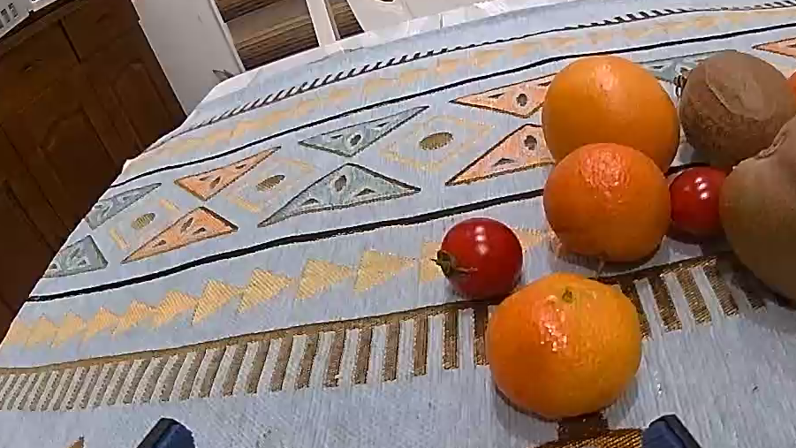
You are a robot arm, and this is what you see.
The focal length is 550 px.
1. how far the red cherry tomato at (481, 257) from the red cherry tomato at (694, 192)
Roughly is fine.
roughly 8 cm
